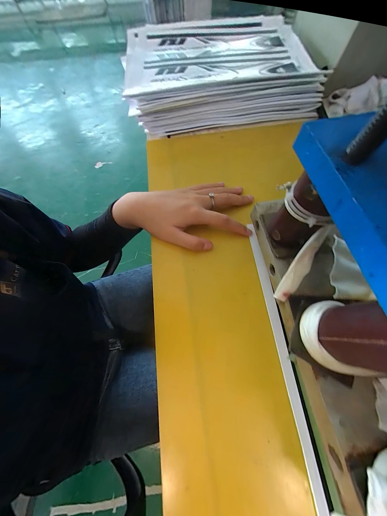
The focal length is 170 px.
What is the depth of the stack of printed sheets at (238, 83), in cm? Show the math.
Edges: (122, 93), (329, 71)
True size: about 43.8 cm
Size in the image = sqrt((329 - 122)^2 + (93 - 71)^2) = 208 px
Distance = focal length * true size / size in the image = 170 * 43.8 / 208 = 35.8 cm
